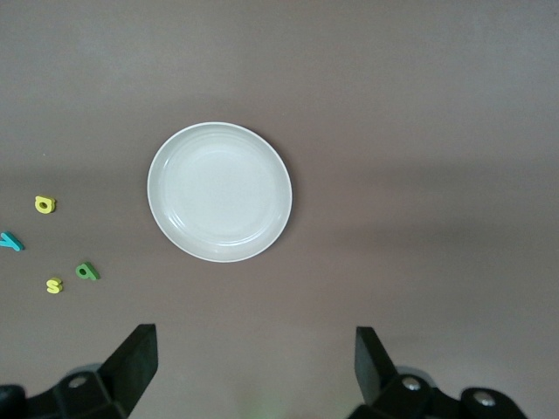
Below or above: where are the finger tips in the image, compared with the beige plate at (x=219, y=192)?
below
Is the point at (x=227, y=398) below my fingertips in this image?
yes
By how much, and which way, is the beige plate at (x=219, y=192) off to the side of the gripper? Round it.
left by 7 centimeters
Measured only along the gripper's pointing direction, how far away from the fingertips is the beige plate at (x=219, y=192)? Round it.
roughly 33 centimeters
